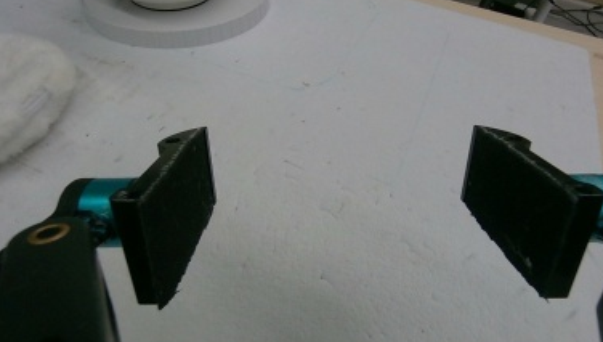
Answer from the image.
(1) What depth does the camera see the point at [504, 272] at?
Solution: The camera is 17.0 cm from the point at [504, 272].
(2) Out of the point at [302, 21] and the point at [316, 198], which is closer in?
Solution: Should be the point at [316, 198].
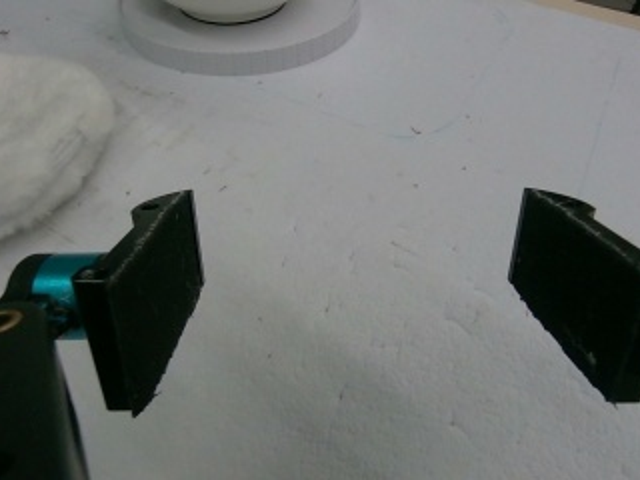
(3) What depth does the camera see the point at [489, 149] at?
Solution: The camera is 22.4 cm from the point at [489, 149].
(4) Out of the point at [425, 409] and the point at [579, 335], which is closer in?
Solution: Should be the point at [579, 335].
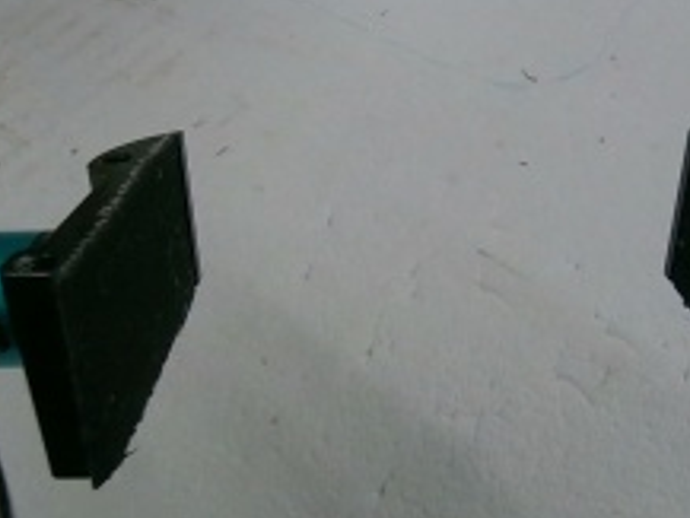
(5) What depth does the camera see the point at [551, 100] at?
Solution: The camera is 22.3 cm from the point at [551, 100].
(6) Out of the point at [173, 281] and the point at [233, 370], which is closer in?
Solution: Should be the point at [173, 281].
